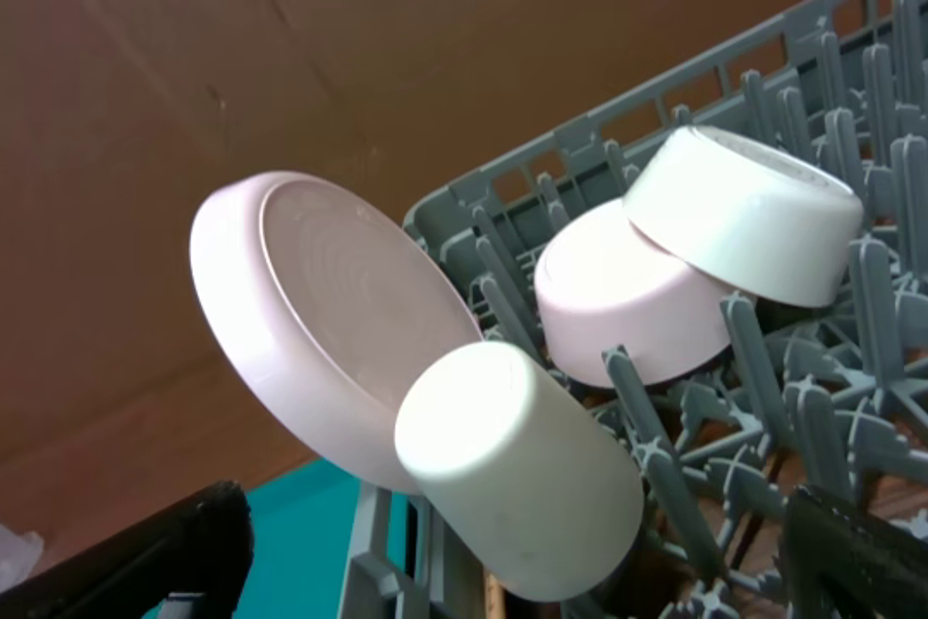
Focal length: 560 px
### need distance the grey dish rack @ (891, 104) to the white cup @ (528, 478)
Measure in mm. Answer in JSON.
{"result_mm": 334}

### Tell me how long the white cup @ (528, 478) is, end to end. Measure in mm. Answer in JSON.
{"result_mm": 101}

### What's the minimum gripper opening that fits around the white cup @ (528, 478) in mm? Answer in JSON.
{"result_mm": 60}

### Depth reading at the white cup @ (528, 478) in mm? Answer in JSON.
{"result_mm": 180}

